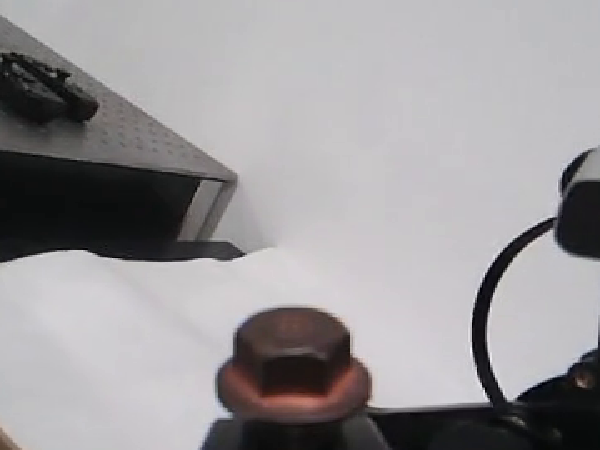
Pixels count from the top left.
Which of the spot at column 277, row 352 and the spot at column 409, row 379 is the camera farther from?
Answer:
The spot at column 409, row 379.
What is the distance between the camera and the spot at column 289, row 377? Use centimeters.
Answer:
9.6cm.
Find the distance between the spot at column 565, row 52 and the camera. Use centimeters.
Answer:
70.8cm.
